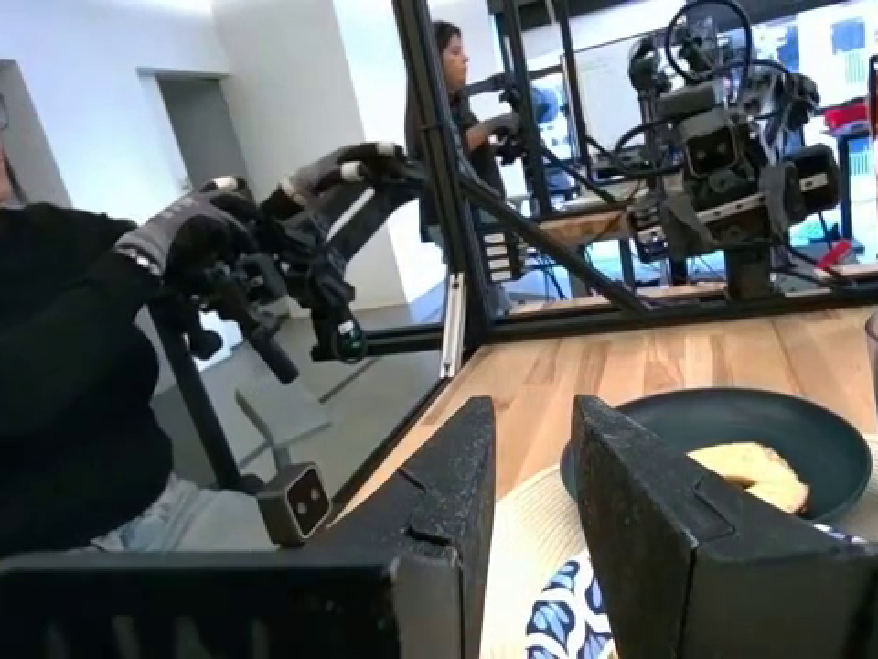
For the fingers to point straight at the bagel, how much horizontal and vertical travel is needed in millimetres?

154 to the right, 166 down

So how far away from us is the dark green plate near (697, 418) in this picture in millimetres?

472

What's the forward offset of the bagel from the fingertips along the tool axis in millimetres?

244

In which direction and by how much should the end effector translate sideways to align with the dark green plate in millimetres?

147 to the right

